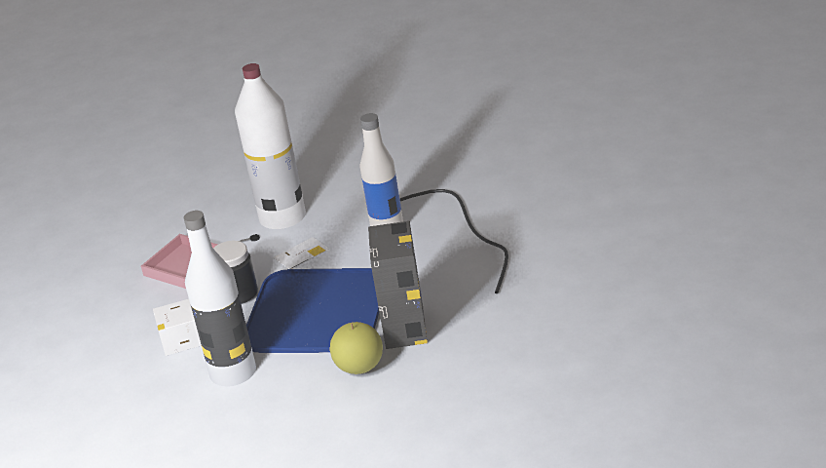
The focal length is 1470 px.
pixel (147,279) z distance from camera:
261 centimetres
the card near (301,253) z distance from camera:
261 centimetres
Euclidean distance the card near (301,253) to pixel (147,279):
28 centimetres
